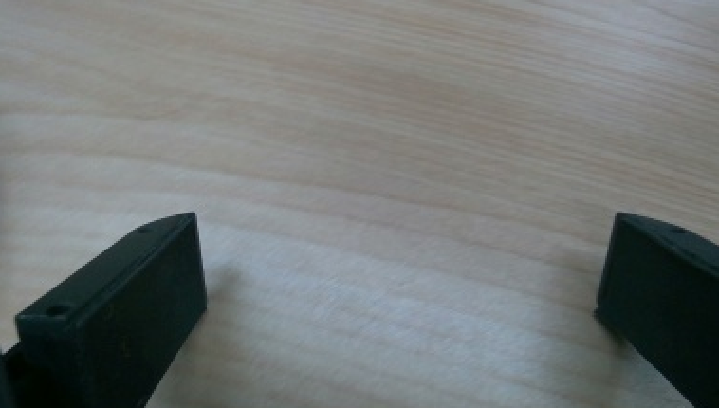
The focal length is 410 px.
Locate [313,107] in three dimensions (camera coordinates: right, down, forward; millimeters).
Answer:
(-13, -29, 122)

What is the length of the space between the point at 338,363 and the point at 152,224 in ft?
0.159

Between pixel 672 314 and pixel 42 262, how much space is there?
0.135 m

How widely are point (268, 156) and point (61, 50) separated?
8.3 centimetres

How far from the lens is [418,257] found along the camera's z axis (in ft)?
0.335

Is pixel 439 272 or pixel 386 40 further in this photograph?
pixel 386 40

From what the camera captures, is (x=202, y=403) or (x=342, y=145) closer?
(x=202, y=403)

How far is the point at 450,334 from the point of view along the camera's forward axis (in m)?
0.094

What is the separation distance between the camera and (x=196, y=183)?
0.367 ft

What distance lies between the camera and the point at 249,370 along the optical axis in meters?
0.091

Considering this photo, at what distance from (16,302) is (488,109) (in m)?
0.132

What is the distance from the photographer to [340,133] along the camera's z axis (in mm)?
118

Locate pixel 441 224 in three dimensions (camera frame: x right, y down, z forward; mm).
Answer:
(21, 5, 106)

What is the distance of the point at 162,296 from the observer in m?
0.070

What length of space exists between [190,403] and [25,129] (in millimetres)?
94

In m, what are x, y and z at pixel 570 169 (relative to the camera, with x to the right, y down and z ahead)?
(0.058, -0.009, 0.112)

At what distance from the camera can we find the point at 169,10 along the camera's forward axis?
0.466 ft

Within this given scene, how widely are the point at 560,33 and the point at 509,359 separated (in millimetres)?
107

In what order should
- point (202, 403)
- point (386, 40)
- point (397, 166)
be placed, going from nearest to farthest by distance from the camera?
point (202, 403) → point (397, 166) → point (386, 40)

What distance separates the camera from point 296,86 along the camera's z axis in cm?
12.6

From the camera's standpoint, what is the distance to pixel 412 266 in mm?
101

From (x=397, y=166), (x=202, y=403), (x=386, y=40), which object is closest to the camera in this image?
(x=202, y=403)

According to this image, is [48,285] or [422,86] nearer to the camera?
[48,285]
